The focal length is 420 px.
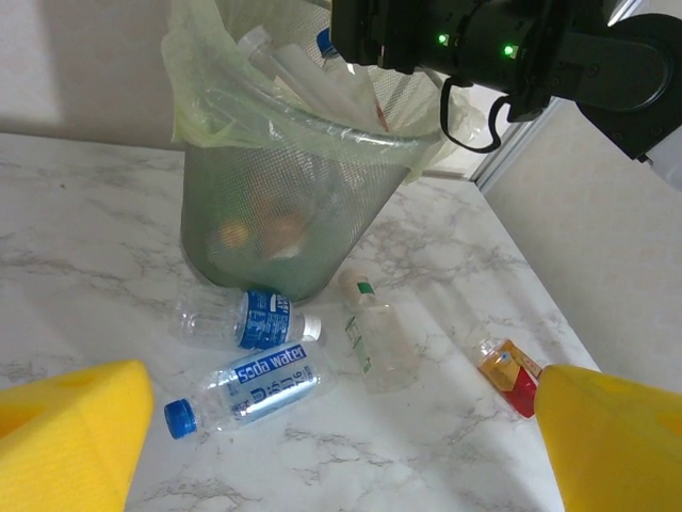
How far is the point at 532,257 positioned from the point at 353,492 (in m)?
0.651

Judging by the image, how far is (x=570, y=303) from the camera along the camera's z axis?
80.8 centimetres

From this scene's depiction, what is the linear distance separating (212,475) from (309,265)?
0.741ft

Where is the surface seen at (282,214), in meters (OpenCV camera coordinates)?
(-0.054, -0.037, 0.395)

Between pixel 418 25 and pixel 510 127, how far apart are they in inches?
25.64

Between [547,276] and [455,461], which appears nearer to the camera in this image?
[455,461]

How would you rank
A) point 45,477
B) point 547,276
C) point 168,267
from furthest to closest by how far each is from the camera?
point 547,276
point 168,267
point 45,477

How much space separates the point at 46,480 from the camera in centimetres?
6.5

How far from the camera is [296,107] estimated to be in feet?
0.981

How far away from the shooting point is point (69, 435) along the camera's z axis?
0.069 m

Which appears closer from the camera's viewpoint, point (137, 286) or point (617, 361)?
point (137, 286)

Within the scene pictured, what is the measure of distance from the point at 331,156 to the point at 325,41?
8.56 inches

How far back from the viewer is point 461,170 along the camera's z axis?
37.24 inches

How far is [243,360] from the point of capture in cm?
41.1

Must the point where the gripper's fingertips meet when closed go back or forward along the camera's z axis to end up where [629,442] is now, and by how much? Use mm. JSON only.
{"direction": "back", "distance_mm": 30}

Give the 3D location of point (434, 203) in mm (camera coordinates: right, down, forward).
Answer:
(186, -100, 821)

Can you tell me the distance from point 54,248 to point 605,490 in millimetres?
538

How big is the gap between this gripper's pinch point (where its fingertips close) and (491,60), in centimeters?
24.8

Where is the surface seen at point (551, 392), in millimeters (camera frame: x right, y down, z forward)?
(46, 30, 89)

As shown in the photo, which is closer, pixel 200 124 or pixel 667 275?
pixel 200 124

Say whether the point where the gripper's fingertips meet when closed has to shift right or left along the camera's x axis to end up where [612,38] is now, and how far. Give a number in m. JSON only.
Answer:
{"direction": "right", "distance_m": 0.142}

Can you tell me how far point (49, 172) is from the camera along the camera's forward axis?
52.3 centimetres

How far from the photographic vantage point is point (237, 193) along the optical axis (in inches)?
15.20

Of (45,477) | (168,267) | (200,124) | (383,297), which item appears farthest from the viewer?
(383,297)

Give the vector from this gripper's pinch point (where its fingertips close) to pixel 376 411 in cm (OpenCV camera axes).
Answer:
(4.3, 15.4, 39.3)

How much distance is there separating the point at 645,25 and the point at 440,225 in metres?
0.571

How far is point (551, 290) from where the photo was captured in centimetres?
84.3
